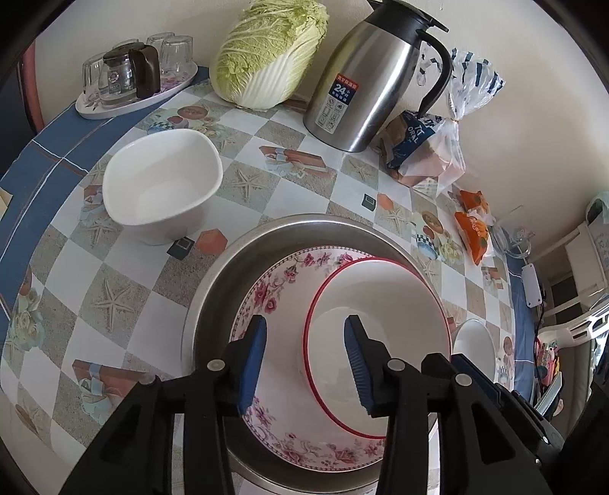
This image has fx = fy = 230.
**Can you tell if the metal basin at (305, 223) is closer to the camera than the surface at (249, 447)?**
no

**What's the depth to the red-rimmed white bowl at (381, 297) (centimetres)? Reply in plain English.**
The camera is 16.7 cm from the red-rimmed white bowl at (381, 297).

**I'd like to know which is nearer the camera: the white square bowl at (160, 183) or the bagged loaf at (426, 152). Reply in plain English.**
The white square bowl, it seems.

